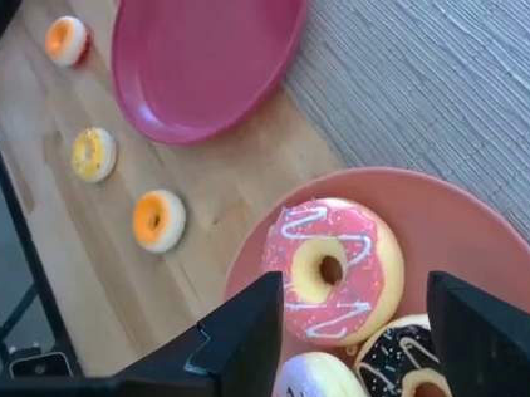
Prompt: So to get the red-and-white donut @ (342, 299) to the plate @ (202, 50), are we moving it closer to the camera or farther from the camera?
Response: farther

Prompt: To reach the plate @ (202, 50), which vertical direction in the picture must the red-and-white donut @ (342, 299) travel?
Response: up

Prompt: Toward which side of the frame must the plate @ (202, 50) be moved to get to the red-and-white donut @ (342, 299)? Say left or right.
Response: right

